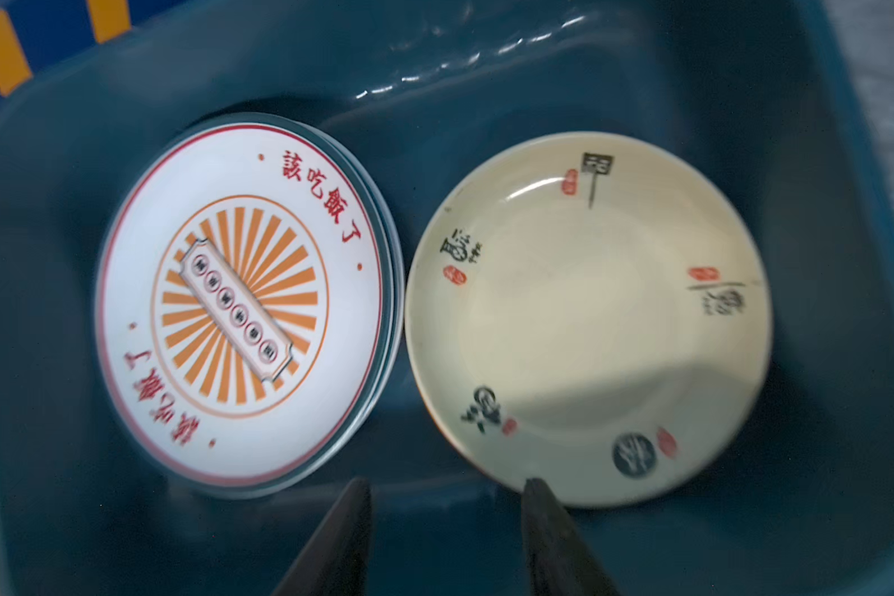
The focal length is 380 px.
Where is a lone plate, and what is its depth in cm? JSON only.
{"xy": [583, 317], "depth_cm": 17.9}
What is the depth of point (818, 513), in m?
0.122
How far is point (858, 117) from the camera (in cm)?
11.0
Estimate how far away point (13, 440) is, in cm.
17.3
